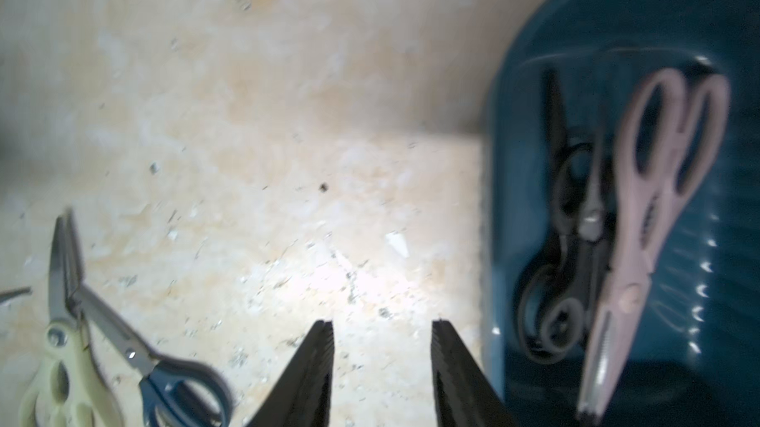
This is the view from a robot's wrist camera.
Question: How far forward of the tool tip is the blue-handled scissors at 174,406, along the tool axis?
Answer: About 5.4 cm, forward only.

Question: How far forward of the tool tip is the pink scissors at 653,197, along the tool axis?
Answer: About 7.2 cm, forward only.

Question: How should I move, left or right, to get my gripper in line with the blue-handled scissors at 174,406?
Answer: Left, no doubt.

